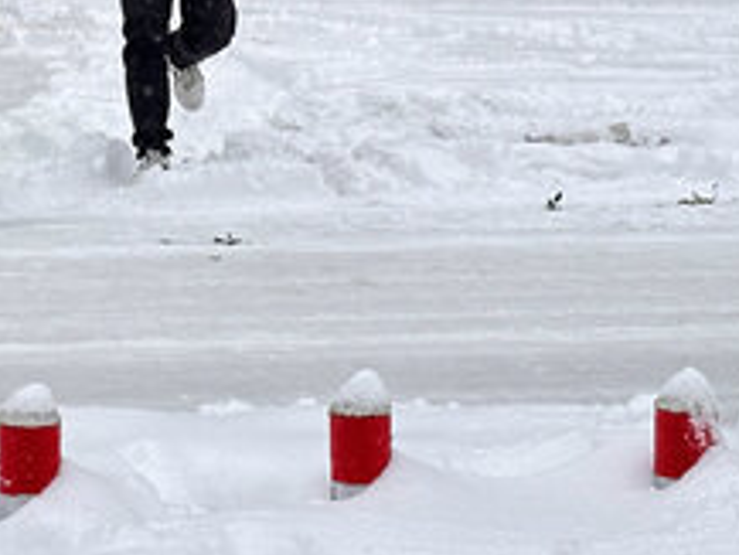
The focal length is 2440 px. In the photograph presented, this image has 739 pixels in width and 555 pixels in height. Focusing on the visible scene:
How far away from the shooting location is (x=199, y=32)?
28.4 feet

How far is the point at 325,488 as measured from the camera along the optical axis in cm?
474

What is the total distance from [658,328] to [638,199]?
2074 mm

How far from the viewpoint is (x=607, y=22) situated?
50.2 feet

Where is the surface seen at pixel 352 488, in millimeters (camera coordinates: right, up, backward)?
(-33, -394, -4579)

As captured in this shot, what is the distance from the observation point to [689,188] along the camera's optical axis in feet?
28.4

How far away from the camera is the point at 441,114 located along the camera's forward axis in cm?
984

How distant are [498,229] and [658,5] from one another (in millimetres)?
8969

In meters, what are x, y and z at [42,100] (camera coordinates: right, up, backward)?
(-1.44, 0.78, -10.63)

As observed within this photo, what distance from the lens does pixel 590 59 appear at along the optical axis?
1321 cm

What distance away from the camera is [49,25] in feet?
47.5

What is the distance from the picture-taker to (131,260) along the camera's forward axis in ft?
24.0

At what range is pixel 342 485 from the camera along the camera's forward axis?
15.1 ft

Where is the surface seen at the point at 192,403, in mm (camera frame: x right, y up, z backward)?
(-409, -291, -5635)
